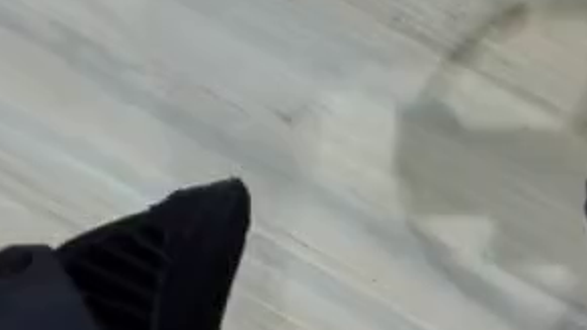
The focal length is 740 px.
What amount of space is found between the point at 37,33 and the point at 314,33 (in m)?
0.170

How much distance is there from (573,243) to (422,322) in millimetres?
100

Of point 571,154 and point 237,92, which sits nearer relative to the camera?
point 571,154

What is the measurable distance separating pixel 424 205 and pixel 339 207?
0.050 m

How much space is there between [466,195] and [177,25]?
7.54 inches

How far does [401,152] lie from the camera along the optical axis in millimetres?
413

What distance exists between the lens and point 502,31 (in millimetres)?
381

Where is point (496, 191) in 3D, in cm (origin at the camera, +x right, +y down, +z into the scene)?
(11.3, 1.5, 40.0)

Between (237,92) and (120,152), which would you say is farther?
(120,152)

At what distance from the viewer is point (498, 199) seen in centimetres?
40.1

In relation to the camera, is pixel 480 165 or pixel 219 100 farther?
pixel 219 100

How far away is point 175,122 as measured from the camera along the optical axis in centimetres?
45.2

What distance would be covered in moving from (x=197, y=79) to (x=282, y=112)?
54 millimetres

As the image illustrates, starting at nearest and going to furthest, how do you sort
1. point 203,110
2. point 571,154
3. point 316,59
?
point 571,154 < point 316,59 < point 203,110

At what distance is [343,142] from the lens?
16.64 inches

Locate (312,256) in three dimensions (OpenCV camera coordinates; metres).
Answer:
(0.012, 0.054, 0.444)

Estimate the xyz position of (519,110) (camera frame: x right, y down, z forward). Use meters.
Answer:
(0.122, -0.030, 0.387)

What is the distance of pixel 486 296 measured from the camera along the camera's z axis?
41.5 centimetres

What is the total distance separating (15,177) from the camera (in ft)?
1.620

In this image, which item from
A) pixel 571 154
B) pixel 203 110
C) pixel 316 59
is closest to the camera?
pixel 571 154

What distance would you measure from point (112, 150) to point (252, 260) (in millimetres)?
107

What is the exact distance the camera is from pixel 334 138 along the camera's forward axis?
0.423m

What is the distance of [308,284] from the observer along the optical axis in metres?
0.448
